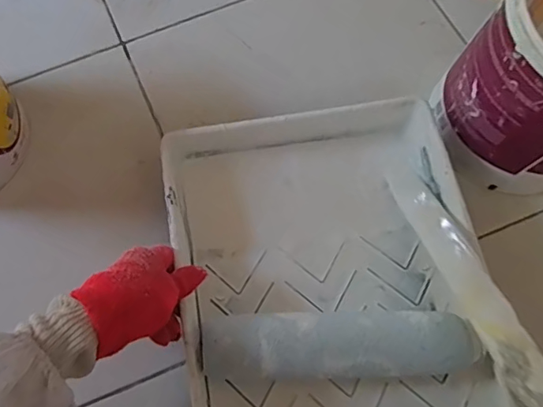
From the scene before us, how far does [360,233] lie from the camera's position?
53.3cm

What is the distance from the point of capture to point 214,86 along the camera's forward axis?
61.2 cm

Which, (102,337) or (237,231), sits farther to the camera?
(237,231)

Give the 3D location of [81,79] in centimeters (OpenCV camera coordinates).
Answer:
(-23.8, -15.6, 57.5)

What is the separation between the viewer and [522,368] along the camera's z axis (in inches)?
14.45

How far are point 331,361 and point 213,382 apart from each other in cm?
11.1

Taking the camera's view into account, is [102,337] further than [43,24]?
No

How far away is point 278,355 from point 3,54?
0.502 meters

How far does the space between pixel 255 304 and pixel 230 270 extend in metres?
0.043

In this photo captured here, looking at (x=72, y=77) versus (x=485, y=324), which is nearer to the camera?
(x=485, y=324)

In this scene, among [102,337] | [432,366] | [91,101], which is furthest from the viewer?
[91,101]

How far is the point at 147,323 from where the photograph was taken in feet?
1.281

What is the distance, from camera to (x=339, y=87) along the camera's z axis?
24.94 inches

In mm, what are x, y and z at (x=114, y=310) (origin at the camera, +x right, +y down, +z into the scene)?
(-121, 82, 357)

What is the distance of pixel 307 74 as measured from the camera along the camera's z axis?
0.632m

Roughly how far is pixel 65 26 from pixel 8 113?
17.6 cm

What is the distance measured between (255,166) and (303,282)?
0.465ft

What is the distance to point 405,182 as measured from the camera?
0.550 metres

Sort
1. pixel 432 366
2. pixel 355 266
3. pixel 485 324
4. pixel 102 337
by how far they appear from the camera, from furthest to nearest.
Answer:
pixel 355 266 > pixel 432 366 > pixel 485 324 > pixel 102 337

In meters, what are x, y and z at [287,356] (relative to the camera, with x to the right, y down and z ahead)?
(0.011, 0.131, 0.425)

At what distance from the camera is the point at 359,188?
55.8 centimetres

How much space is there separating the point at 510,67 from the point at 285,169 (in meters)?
0.230

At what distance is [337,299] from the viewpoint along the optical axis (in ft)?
1.647
